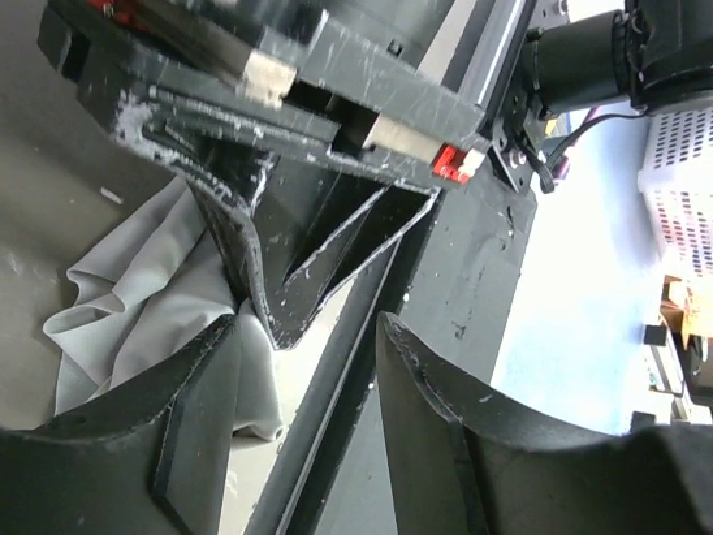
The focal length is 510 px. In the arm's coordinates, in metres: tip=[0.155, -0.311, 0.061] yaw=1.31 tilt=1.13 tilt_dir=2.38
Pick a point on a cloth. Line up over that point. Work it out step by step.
Cloth: at (150, 283)
Going straight down, the gripper lands at: (268, 321)
Offset right in the picture ≈ -0.029 m
Offset up in the picture ≈ 0.012 m
Picture right, in the arm's axes = (cos(yaw), sin(yaw)) = (cos(1.31), sin(1.31)) = (0.258, 0.966)
Picture up, in the arm's axes = (-sin(yaw), cos(yaw)) = (-0.966, 0.258)
Move = offset right × picture right + offset up × picture up = -0.029 × (0.258, 0.966) + 0.012 × (-0.966, 0.258) = (-0.019, -0.025) m
Target = tip + move = (0.155, -0.311) + (-0.019, -0.025) = (0.136, -0.336) m
Length of the move = √((-0.019)² + (-0.025)²) = 0.031 m
Lined up to begin with (within 0.02 m)? 0.031 ≥ 0.02, so no
